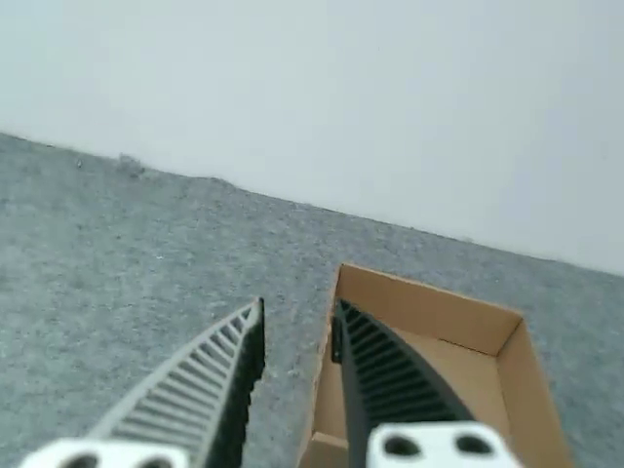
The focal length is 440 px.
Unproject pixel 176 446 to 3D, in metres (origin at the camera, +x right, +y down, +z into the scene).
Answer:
(-0.023, 0.036, 0.076)

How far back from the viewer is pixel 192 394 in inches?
3.49

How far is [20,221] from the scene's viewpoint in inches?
12.76

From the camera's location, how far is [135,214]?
1.148ft

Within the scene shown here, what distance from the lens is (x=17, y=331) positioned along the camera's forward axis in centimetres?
26.7

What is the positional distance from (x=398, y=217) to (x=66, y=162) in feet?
1.058

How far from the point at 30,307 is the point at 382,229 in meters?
0.303

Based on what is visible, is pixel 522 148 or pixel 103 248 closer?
pixel 103 248

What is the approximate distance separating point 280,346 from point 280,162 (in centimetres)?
22.6

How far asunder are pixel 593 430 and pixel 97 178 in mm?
415

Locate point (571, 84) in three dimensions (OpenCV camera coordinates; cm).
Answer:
(24.6, -14.4, 41.4)

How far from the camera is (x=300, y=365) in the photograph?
286 millimetres

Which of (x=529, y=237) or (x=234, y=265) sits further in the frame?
(x=529, y=237)

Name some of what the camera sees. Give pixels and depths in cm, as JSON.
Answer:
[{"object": "box", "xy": [429, 305], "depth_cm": 31.9}]

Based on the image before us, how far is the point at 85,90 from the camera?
0.469 m

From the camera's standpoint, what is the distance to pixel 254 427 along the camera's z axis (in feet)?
0.831

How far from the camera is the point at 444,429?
0.075 meters

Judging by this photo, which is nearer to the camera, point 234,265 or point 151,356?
point 151,356
